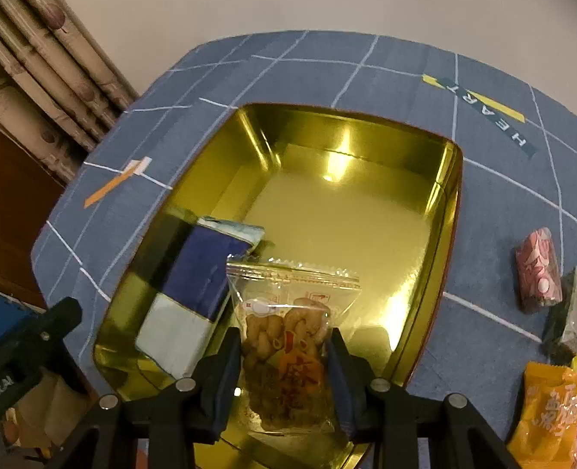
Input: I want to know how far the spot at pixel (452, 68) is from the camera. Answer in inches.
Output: I'd say 9.9 in.
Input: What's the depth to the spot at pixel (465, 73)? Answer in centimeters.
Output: Depth: 24.5 cm.
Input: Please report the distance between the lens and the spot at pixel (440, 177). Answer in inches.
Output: Looks like 6.7 in.
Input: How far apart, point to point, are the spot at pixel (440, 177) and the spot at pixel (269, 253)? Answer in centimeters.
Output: Estimated: 14.0 cm.
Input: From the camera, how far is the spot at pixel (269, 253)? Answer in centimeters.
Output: About 18.8 cm from the camera.
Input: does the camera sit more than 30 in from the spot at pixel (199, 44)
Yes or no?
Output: No.
